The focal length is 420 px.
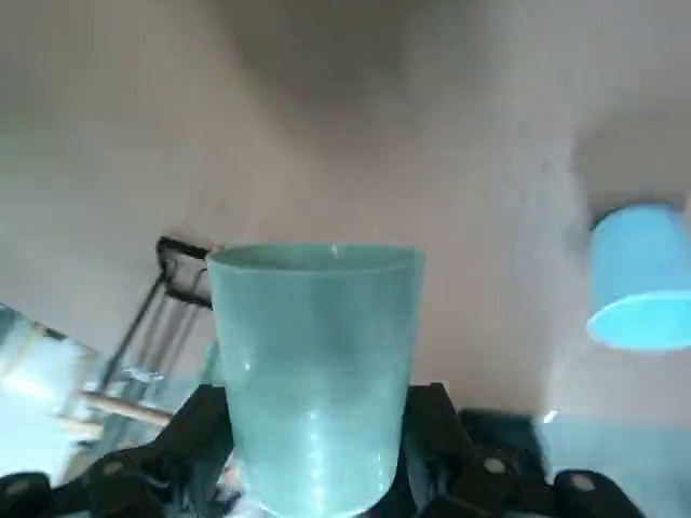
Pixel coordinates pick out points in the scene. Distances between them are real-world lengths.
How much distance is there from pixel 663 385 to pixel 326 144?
0.54m

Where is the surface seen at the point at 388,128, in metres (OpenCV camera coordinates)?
(0.027, -0.093, 0.290)

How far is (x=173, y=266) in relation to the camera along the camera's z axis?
18.87 inches

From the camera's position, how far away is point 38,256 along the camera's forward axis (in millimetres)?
571

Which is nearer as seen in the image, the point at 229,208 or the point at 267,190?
the point at 267,190

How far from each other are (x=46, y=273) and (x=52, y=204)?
8.65 inches

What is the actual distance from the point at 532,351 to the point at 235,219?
15.42 inches

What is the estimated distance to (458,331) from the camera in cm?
51.6

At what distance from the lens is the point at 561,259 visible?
1.207ft

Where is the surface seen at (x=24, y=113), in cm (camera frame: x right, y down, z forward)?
(-27.0, -12.5, 34.5)

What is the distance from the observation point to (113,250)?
51.2cm

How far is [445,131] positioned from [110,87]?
0.24m

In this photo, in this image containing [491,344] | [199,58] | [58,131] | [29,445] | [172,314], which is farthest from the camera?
[29,445]

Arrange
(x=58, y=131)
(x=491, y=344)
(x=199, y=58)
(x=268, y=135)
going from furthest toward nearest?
(x=491, y=344) → (x=58, y=131) → (x=268, y=135) → (x=199, y=58)

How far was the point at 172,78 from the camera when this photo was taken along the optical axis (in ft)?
0.95

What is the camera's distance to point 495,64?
9.40 inches

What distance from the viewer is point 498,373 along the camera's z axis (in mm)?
600

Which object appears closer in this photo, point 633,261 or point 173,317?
point 633,261

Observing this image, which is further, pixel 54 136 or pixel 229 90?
pixel 54 136

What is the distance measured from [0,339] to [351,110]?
2.14 meters

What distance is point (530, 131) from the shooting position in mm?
270

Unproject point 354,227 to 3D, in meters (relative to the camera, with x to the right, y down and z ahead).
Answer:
(0.005, -0.034, 0.387)

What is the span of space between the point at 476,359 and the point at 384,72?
43.4cm
